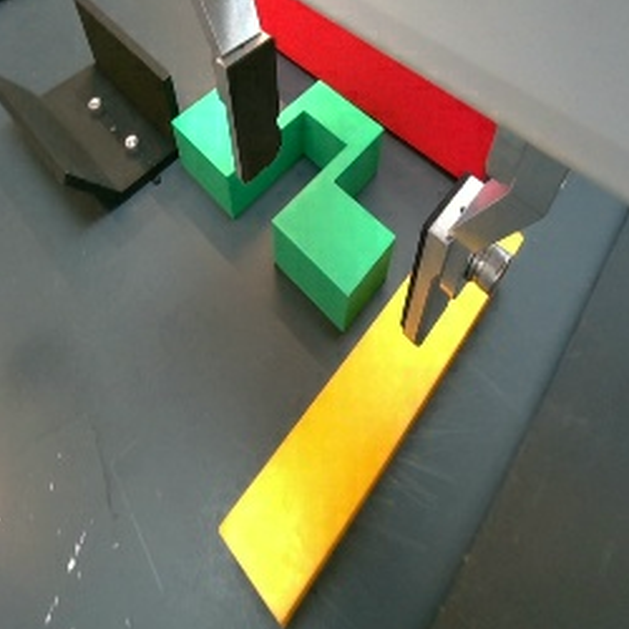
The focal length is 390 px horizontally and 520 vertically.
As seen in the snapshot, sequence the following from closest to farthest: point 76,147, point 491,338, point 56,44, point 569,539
point 569,539 < point 491,338 < point 76,147 < point 56,44

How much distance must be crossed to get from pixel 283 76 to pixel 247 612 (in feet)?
1.01

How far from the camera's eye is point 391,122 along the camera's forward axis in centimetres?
30.7

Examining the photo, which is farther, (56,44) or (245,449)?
(56,44)

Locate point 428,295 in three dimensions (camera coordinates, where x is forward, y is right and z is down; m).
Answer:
(0.120, 0.035, -0.004)

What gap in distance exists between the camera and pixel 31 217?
0.887 feet

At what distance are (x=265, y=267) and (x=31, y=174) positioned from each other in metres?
0.19

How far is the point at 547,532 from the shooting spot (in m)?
0.17

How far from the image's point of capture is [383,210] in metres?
0.28

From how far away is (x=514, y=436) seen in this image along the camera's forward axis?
216mm

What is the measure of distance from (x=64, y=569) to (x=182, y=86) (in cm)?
28.1

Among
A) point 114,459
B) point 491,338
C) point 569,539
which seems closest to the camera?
point 569,539

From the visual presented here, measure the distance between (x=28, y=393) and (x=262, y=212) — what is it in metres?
0.16

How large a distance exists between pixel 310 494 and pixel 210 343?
10.2cm

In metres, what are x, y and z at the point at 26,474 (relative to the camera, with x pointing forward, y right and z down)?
(0.200, -0.149, 0.062)

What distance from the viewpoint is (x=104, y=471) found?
0.662 feet

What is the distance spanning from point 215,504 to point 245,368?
0.06 metres

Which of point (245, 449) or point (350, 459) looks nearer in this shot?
point (350, 459)

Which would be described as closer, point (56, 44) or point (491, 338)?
point (491, 338)

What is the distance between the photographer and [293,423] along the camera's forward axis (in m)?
0.21

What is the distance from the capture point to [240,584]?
0.18 metres

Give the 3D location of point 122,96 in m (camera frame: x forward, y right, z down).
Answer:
(0.316, -0.158, -0.134)

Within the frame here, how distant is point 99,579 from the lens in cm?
18.2
